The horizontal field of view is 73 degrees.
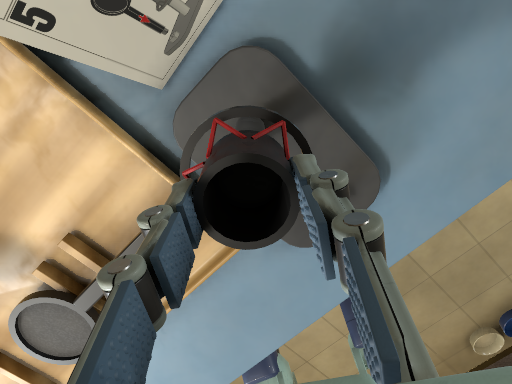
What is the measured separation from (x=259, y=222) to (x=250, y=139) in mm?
47

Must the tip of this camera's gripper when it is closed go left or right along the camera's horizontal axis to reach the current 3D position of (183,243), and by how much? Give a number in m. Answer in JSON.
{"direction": "left", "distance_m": 0.026}

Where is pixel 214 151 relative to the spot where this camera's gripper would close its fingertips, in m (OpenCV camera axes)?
(-0.017, -0.028, 0.014)

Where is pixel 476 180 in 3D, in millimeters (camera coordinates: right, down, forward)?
(225, -12, 356)

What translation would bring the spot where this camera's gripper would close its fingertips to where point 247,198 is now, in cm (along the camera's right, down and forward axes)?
(-0.1, -0.2, 4.2)

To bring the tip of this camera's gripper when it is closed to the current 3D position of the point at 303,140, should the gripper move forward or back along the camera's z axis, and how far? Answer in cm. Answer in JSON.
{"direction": "forward", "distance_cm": 2.9}

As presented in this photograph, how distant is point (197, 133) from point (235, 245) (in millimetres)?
67

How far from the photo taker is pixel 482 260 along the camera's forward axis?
56.11 inches

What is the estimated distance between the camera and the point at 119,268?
115mm

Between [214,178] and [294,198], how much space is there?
0.06 m

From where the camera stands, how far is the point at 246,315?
425mm

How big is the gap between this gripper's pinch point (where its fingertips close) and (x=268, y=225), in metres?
0.02

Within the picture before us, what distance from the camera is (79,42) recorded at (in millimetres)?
223

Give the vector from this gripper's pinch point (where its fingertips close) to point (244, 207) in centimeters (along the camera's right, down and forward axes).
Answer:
(-0.3, 0.3, 4.5)

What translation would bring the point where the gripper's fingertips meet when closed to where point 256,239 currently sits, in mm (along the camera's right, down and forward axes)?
(5, 18, 10)

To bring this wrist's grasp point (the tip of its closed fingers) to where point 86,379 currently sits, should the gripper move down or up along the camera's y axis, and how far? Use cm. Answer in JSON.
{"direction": "down", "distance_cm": 3.5}

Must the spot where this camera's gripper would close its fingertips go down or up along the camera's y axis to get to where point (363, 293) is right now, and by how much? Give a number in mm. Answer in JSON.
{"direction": "down", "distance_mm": 18}

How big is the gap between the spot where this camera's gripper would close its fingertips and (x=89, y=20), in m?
0.16

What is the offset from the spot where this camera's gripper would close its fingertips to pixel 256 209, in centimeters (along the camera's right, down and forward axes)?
(0.5, 0.5, 4.2)

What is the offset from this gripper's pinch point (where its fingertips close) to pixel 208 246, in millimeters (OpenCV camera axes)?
(-47, 53, 209)
